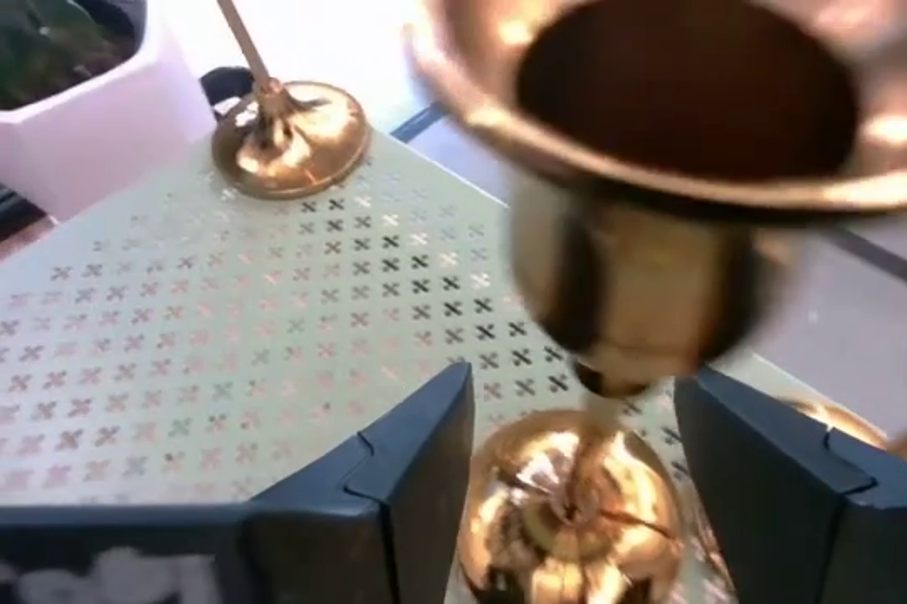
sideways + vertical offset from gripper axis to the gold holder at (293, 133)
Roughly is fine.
Left by 11 cm / up by 4 cm.
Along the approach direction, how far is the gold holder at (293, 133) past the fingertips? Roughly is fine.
14 cm.
